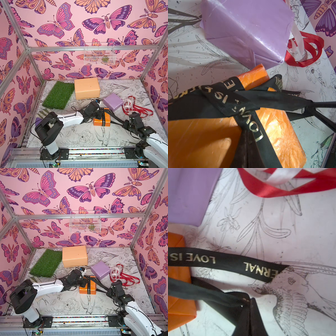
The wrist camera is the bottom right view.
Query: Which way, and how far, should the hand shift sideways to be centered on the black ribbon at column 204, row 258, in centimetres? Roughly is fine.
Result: It comes to 6 cm left.
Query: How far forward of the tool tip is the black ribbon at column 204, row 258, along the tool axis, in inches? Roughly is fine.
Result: About 2 in.
